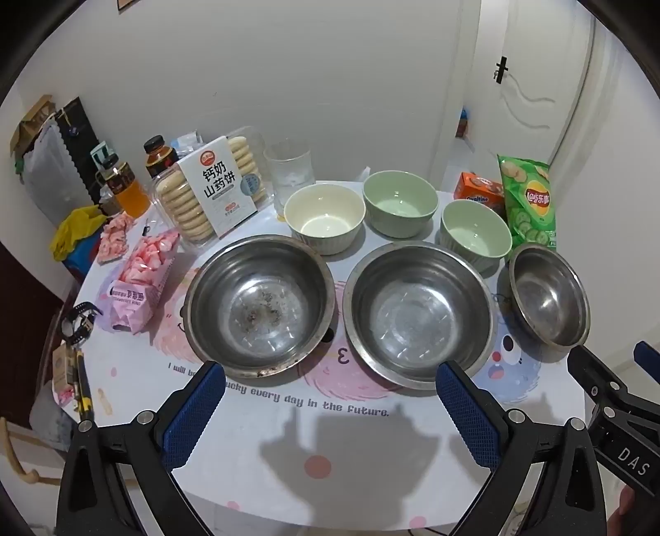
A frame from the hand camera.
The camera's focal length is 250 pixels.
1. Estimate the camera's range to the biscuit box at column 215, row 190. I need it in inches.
About 14 inches.
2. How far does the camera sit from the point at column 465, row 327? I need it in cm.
About 29 centimetres.
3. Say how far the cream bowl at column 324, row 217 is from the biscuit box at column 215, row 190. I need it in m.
About 0.19 metres.
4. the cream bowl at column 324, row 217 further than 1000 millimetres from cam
No.
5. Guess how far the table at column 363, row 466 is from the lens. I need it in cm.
About 23 centimetres.
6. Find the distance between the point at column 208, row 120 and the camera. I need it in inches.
About 32 inches.
